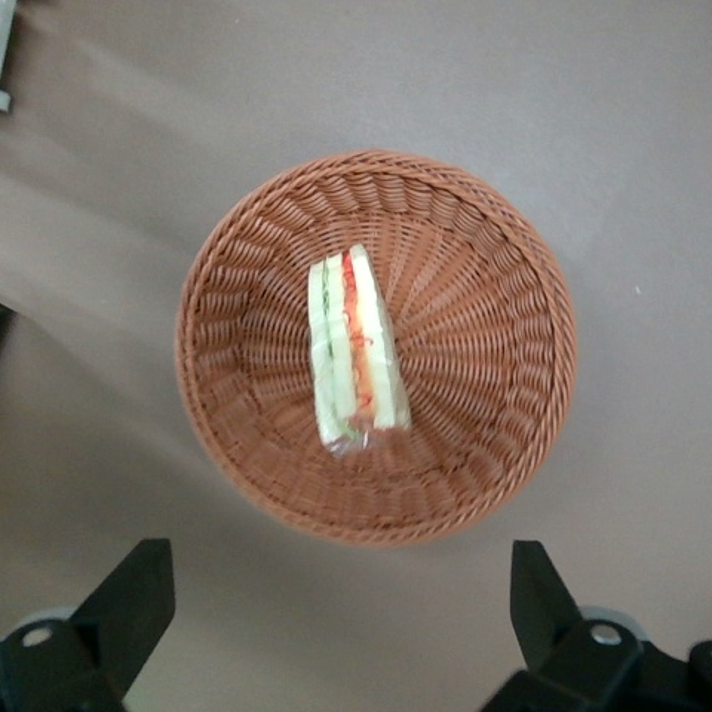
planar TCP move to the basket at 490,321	Right 92mm / up 37mm.
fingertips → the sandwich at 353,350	221mm.
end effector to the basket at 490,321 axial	294mm.
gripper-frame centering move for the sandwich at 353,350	Left 10mm / up 25mm.
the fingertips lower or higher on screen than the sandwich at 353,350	Lower.
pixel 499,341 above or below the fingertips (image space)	Above.
